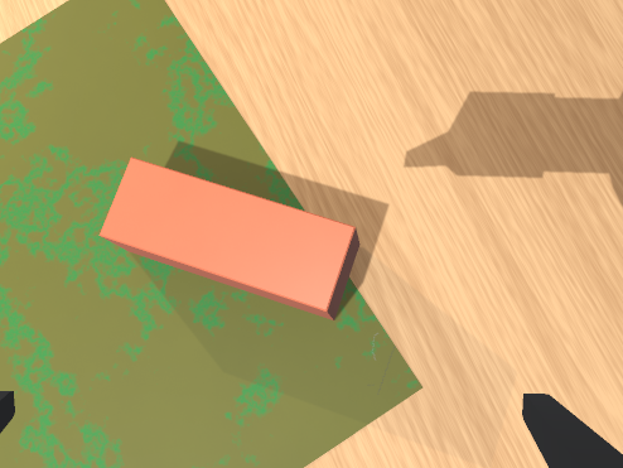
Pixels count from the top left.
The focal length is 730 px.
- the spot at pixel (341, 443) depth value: 36 cm
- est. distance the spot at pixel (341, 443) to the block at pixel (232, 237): 11 cm
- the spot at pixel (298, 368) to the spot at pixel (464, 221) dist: 11 cm
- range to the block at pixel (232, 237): 34 cm
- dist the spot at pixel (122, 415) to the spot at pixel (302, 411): 9 cm
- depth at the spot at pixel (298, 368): 36 cm
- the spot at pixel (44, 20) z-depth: 42 cm
